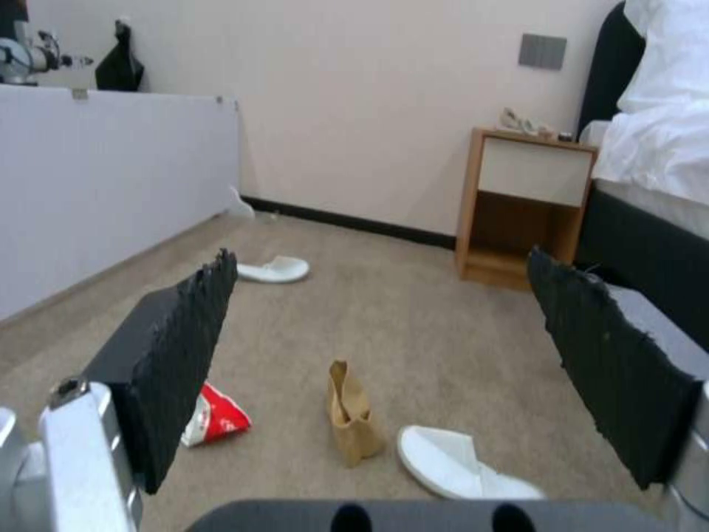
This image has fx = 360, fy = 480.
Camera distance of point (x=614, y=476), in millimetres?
706mm, roughly.
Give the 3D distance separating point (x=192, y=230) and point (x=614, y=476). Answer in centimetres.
Close to 151.3cm.
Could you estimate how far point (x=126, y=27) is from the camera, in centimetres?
It's 176.8cm away.
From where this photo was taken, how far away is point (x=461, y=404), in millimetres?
It's roughly 832mm from the lens.
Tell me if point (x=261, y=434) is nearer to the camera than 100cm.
yes
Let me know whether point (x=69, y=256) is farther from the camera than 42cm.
yes
